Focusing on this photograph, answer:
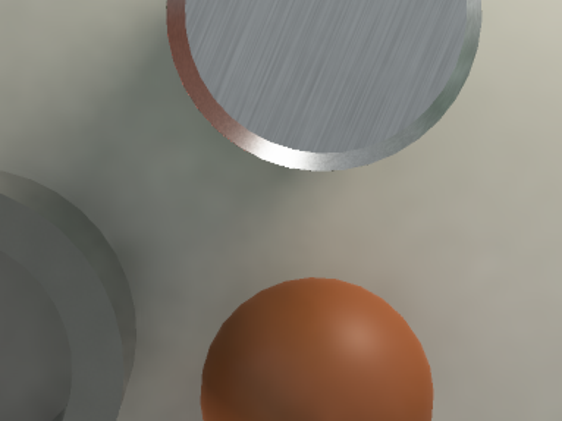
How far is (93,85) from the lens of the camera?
35.9 cm

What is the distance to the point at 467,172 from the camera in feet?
1.208

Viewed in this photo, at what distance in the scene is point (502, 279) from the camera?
37.2 centimetres

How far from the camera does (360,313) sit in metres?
0.320

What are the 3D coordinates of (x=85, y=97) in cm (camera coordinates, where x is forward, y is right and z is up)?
(35.9, -6.1, 3.5)

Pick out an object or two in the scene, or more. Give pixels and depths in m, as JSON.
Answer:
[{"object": "can", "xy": [323, 12], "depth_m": 0.239}, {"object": "ball", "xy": [316, 396], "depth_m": 0.306}]

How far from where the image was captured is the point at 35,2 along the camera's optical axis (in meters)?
0.355

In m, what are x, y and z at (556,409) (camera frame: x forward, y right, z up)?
(0.378, 0.087, -0.063)

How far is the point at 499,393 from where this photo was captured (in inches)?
14.81

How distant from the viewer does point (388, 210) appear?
368 mm

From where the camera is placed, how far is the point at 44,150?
361 mm
